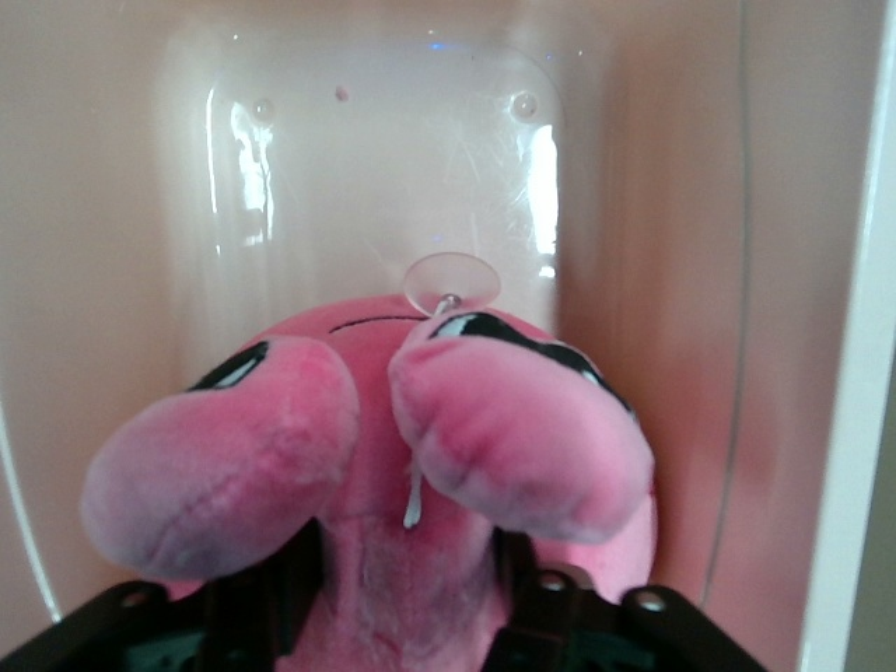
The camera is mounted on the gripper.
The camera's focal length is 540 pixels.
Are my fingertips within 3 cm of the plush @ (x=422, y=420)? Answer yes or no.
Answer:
no
